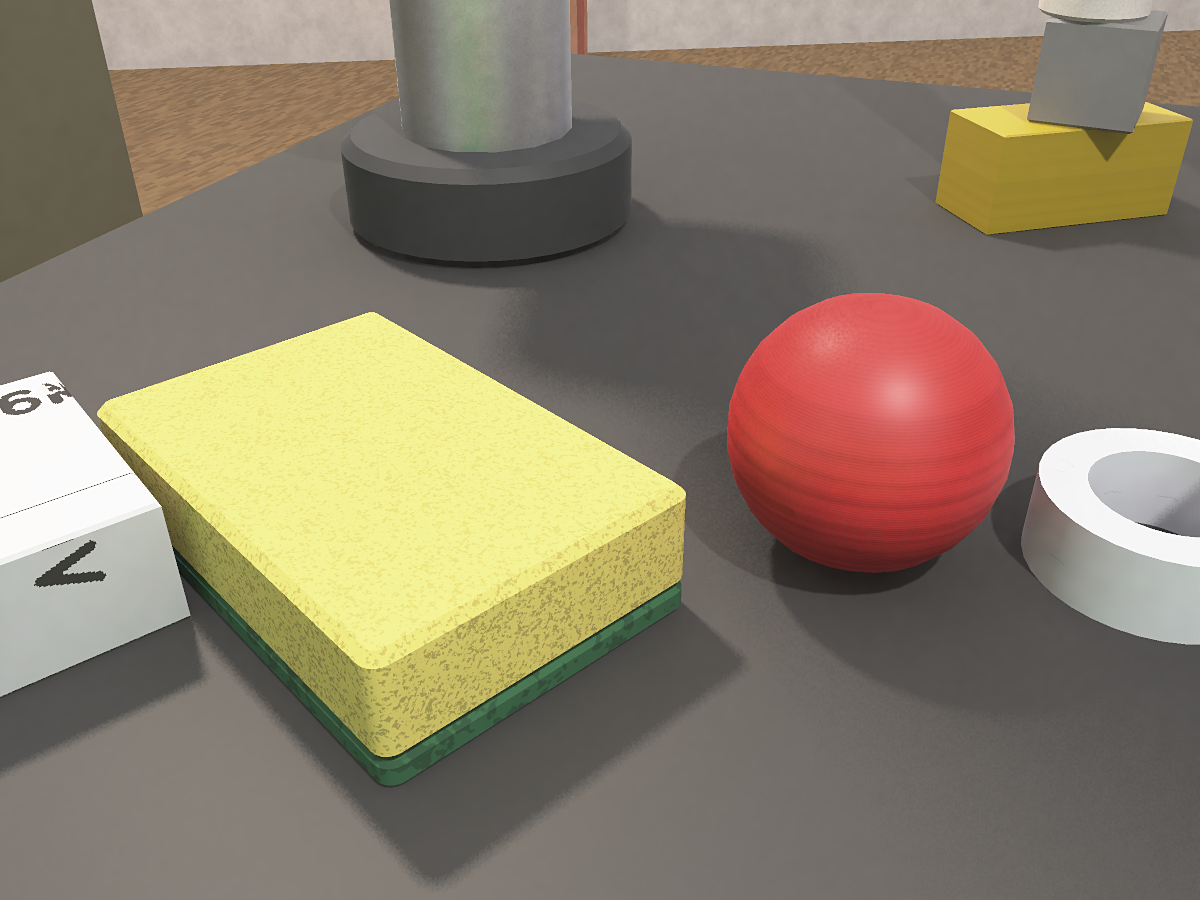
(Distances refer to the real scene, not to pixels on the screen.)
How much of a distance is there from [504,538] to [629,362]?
0.13 m

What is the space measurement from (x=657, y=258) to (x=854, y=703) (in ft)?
0.72

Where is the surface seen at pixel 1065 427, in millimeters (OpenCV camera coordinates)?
(123, -6, 286)

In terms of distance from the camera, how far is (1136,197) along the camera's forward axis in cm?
41.2

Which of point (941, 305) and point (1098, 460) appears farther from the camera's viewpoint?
point (941, 305)

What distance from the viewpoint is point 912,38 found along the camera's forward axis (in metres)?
3.61

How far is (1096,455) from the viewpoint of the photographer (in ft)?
0.78

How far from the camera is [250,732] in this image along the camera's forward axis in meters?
0.20

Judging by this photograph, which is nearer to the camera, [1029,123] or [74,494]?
[74,494]

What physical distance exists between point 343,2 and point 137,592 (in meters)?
3.46

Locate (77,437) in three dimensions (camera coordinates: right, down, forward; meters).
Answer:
(-0.110, -0.003, 0.228)

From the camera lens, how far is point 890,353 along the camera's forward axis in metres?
0.20

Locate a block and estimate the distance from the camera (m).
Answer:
(1095, 73), 0.379 m

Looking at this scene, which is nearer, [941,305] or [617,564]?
[617,564]

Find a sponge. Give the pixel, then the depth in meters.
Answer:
[400,532], 0.198 meters

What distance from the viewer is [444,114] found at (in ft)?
1.22

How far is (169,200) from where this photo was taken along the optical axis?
7.553 feet

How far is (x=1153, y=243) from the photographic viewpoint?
39.6 cm

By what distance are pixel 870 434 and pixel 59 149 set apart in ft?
2.52
